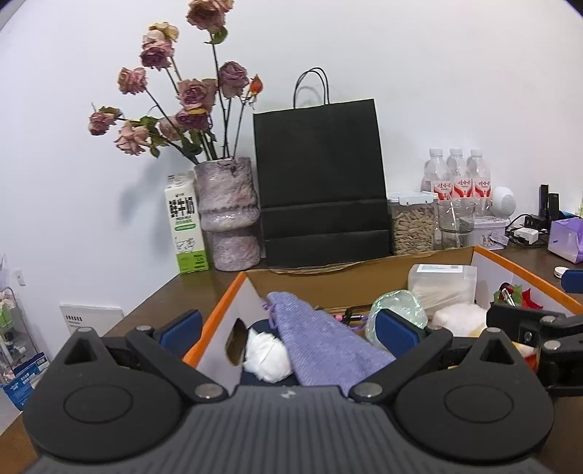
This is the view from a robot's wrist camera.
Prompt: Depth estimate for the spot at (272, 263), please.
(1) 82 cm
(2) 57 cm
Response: (2) 57 cm

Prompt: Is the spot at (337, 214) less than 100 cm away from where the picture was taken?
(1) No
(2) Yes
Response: (2) Yes

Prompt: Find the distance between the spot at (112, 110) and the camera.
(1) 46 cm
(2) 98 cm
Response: (1) 46 cm

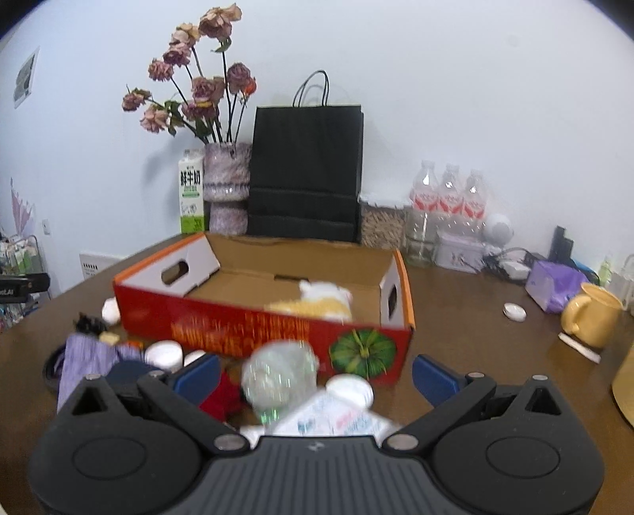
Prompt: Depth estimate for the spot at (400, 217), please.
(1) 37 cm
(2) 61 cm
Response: (2) 61 cm

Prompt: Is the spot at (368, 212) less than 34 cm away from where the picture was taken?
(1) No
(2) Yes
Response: (1) No

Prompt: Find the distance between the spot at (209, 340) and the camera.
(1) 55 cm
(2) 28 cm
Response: (2) 28 cm

